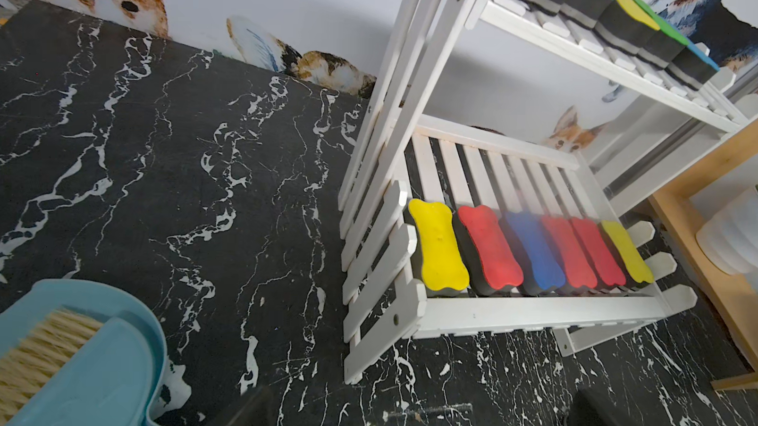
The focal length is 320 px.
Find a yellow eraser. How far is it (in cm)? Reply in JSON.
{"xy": [445, 273], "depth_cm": 21.8}
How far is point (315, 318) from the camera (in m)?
0.313
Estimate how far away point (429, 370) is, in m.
0.331
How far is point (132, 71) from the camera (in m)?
0.379
